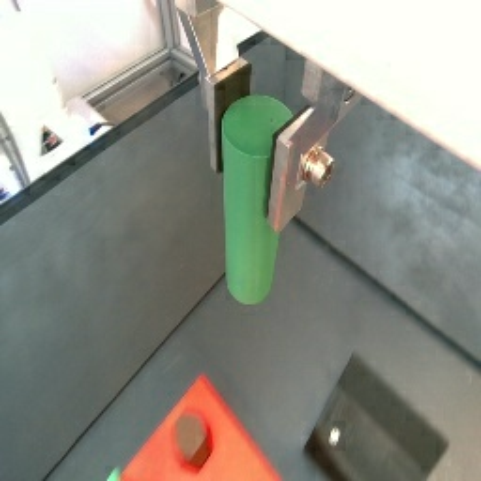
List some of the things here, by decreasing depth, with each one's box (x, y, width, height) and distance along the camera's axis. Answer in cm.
- red block: [122, 376, 158, 105], 31.2 cm
- brown hexagonal peg: [175, 413, 37, 57], 27.2 cm

